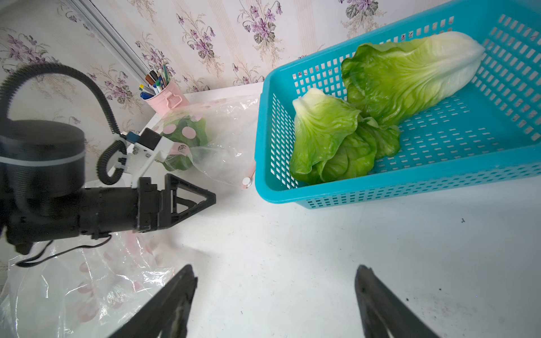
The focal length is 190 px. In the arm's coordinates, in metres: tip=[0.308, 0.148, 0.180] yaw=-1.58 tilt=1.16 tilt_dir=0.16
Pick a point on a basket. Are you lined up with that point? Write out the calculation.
Basket: at (470, 142)
Going straight down, the gripper lands at: (326, 306)
Gap right in the picture ≈ 0.222 m
Gap up in the picture ≈ 0.167 m
Picture right, in the arm's axes = (cos(yaw), sin(yaw)) = (cos(-1.58), sin(-1.58)) = (-0.009, -1.000)
Picture up, in the arm's axes = (-sin(yaw), cos(yaw)) = (1.000, -0.009)
Move = gap right · picture right + gap up · picture up = 0.222 · (-0.009, -1.000) + 0.167 · (1.000, -0.009) = (0.165, -0.224) m
New position = tip + move = (0.308, 0.148) + (0.165, -0.224) = (0.473, -0.076) m
Distance to move = √(0.165² + (-0.224)²) = 0.278 m
Lined up (within 0.02 m)? 0.278 ≥ 0.02, so no
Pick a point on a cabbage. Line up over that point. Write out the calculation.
Cabbage: at (399, 78)
Going straight down, the gripper lands at: (326, 306)
Gap right in the picture ≈ 0.153 m
Gap up in the picture ≈ 0.238 m
Picture right, in the arm's axes = (cos(yaw), sin(yaw)) = (cos(-1.58), sin(-1.58)) = (-0.009, -1.000)
Picture up, in the arm's axes = (-sin(yaw), cos(yaw)) = (1.000, -0.009)
Move = gap right · picture right + gap up · picture up = 0.153 · (-0.009, -1.000) + 0.238 · (1.000, -0.009) = (0.237, -0.155) m
New position = tip + move = (0.308, 0.148) + (0.237, -0.155) = (0.545, -0.007) m
Distance to move = √(0.237² + (-0.155)²) = 0.283 m
Lined up to begin with (within 0.02 m)? 0.283 ≥ 0.02, so no
